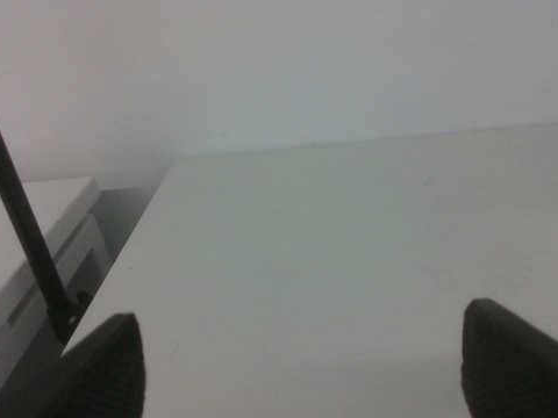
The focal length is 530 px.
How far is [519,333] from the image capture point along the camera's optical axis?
9.6cm

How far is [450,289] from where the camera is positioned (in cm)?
36.9

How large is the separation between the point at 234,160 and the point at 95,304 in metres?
0.274

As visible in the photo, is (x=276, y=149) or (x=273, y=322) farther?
(x=276, y=149)

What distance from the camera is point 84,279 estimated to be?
0.626 m

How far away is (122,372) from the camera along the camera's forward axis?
0.106 meters

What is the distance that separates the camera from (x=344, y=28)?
56.5 cm

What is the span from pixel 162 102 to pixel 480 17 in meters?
0.364

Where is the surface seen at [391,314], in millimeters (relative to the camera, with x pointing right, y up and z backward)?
(76, -71, -355)

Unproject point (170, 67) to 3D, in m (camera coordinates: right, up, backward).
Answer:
(-0.123, 0.160, -0.602)

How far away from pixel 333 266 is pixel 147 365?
156 mm

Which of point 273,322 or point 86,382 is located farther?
point 273,322

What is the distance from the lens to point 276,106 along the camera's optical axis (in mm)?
614

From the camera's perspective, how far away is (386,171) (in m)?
0.551

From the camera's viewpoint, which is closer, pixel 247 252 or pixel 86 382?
pixel 86 382

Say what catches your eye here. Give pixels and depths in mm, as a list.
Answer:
- thin black rod [0,174]: 429 mm

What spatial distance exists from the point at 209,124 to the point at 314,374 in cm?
38.8

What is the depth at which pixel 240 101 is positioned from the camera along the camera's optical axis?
61.5 centimetres
